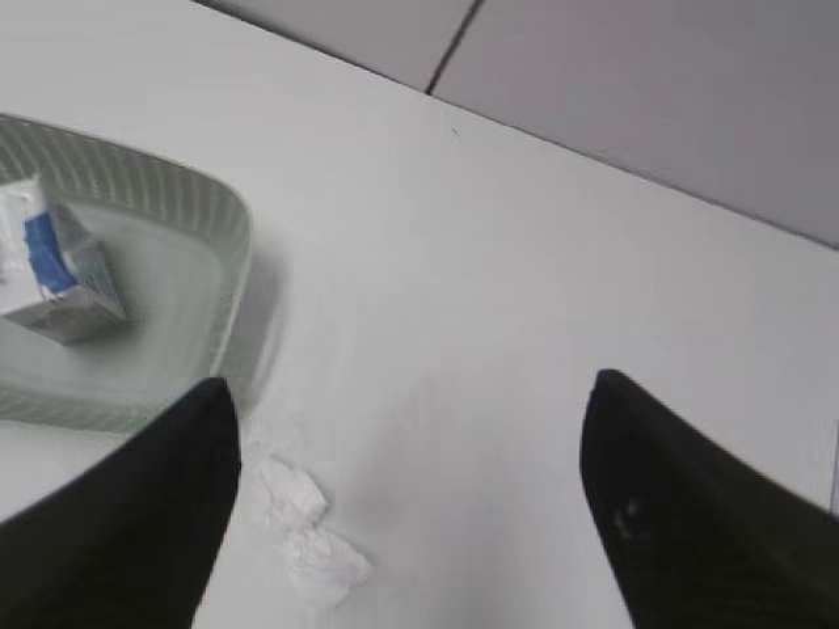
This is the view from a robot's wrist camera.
Is the basket at (224, 229) less than 100 mm from the gripper's fingertips?
A) Yes B) No
B) No
Quick one: lateral offset from the jaws to the milk at (53, 269)?
A) left by 173 mm B) right by 173 mm
A) left by 173 mm
How far away along the pointing direction is the milk at (53, 269) from the gripper fingertips?
A) 352 mm B) 197 mm C) 111 mm D) 62 mm
B) 197 mm
